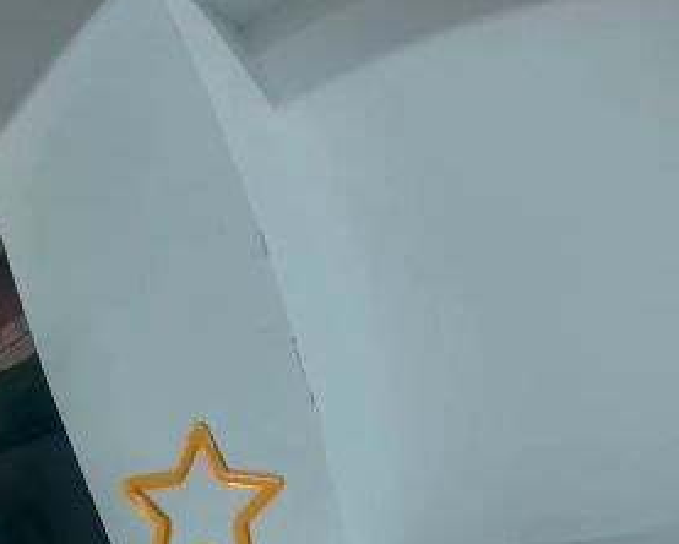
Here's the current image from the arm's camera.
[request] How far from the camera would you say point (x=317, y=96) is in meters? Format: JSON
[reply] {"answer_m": 0.50}
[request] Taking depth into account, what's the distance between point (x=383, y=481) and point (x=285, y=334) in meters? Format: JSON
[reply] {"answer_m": 0.27}
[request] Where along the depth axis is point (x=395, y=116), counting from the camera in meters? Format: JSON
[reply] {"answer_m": 0.48}
